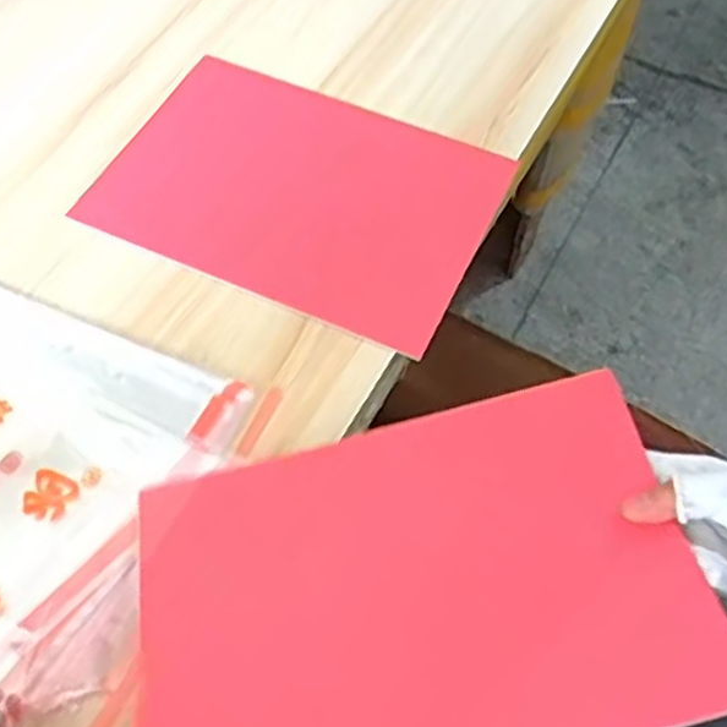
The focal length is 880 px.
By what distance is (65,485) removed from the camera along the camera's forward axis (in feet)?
1.79

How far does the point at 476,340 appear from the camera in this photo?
3.433 feet

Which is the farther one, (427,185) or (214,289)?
(427,185)

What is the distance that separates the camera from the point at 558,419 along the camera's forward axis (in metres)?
0.51

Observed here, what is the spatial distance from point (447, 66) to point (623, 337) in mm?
925

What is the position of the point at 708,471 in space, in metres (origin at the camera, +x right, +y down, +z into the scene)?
(0.181, 0.056, 0.459)

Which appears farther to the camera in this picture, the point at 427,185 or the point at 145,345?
the point at 427,185

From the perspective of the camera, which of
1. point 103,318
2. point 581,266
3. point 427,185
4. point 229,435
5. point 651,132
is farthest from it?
point 651,132

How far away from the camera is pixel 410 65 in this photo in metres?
0.81

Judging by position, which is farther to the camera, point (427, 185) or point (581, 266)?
point (581, 266)

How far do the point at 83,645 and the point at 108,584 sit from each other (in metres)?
0.04

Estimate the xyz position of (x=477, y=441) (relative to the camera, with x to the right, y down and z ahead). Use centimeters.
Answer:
(6.8, 4.6, 52.2)

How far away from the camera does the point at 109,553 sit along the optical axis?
0.52 m

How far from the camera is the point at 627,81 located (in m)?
2.01

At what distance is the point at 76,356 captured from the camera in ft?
1.96

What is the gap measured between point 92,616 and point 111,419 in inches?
4.97

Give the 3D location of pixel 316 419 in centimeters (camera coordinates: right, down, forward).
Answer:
(-3.1, 3.7, 59.2)

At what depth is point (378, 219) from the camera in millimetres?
688

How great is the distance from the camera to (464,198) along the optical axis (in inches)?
26.88

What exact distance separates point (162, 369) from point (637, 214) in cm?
138.5

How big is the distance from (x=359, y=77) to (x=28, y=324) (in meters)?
0.39

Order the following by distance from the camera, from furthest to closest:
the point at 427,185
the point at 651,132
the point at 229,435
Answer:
the point at 651,132 > the point at 427,185 > the point at 229,435

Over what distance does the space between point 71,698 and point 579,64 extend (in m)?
0.67
